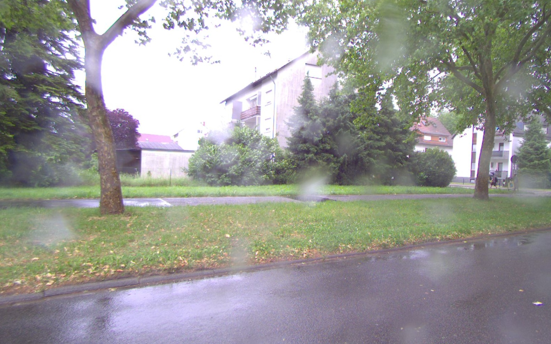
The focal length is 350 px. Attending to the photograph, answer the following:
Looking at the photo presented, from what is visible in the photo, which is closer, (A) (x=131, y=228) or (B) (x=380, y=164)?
(A) (x=131, y=228)

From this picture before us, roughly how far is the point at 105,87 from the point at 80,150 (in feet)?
54.8

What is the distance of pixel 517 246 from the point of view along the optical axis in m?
6.99

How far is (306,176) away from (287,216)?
816 inches

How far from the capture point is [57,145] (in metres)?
18.0

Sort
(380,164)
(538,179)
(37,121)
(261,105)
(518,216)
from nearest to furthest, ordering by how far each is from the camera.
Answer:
(518,216)
(37,121)
(380,164)
(261,105)
(538,179)

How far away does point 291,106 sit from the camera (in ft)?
114

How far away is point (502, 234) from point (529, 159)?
143 feet

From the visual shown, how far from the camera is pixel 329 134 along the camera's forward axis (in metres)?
30.6

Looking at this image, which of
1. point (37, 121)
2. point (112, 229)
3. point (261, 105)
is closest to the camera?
point (112, 229)

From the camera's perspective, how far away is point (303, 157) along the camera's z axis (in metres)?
30.0

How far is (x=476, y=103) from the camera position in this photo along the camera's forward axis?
24947 mm

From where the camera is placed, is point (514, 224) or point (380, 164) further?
point (380, 164)

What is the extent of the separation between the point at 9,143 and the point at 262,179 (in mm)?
15015

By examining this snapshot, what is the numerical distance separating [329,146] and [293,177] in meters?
4.27

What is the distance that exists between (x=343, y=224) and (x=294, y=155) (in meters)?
22.1

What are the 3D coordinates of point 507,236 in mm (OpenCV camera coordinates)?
(6445, 1731, 9299)

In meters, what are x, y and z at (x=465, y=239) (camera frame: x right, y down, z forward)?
(4.70, 1.60, 8.33)

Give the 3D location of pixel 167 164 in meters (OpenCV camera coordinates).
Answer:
(-8.39, -0.52, 27.59)

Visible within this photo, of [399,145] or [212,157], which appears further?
[399,145]

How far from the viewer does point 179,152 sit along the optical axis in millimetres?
27921

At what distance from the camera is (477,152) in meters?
15.6

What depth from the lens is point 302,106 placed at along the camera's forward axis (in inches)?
1198
